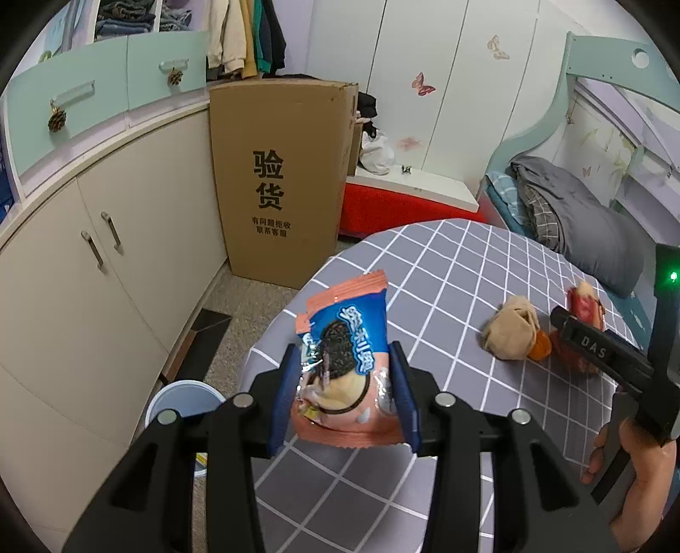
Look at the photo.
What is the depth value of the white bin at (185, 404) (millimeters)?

576 mm

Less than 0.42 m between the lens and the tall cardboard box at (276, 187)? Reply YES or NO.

NO

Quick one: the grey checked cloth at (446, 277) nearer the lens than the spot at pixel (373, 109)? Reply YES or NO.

YES

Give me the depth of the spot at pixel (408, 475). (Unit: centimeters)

11.9 cm

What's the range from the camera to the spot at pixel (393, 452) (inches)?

5.1 in

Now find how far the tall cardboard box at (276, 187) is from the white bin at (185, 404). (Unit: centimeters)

72.9 cm

